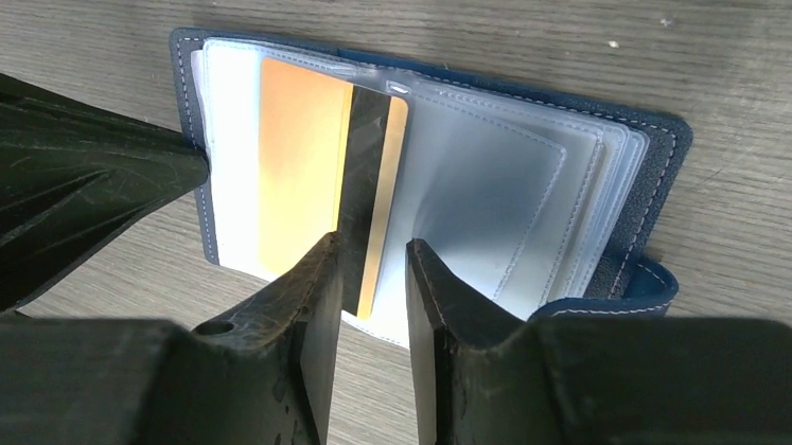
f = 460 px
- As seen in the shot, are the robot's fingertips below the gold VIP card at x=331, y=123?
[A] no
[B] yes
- [B] yes
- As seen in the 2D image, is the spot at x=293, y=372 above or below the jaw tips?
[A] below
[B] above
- [A] below
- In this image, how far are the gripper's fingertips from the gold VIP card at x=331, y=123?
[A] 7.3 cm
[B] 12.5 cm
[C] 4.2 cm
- [C] 4.2 cm
